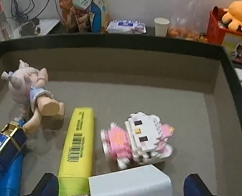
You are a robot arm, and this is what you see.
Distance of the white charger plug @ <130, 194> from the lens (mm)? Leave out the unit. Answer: 105
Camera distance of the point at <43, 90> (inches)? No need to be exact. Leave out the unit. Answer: 7
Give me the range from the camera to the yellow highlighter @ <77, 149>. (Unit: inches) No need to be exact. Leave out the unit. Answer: 6
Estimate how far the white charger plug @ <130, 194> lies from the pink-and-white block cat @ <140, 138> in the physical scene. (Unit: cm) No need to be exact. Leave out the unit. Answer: 5
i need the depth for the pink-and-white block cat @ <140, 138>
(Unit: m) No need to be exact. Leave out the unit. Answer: 0.15
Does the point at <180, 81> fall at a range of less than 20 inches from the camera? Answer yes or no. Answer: Yes.
